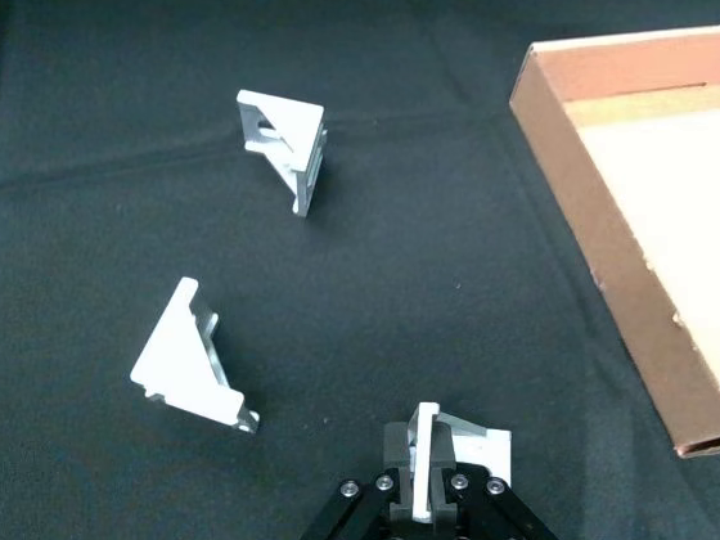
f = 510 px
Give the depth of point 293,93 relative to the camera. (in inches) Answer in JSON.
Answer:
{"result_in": 11.0}
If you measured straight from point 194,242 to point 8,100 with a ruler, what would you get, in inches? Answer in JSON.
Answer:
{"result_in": 5.4}
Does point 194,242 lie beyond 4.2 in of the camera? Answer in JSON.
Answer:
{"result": true}
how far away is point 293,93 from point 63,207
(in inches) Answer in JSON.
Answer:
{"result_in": 5.1}
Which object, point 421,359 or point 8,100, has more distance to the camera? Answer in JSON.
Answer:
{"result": "point 8,100"}
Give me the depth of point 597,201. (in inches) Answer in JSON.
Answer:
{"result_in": 8.7}
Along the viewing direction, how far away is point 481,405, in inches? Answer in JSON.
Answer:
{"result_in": 8.1}
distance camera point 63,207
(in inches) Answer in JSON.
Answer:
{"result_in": 9.4}
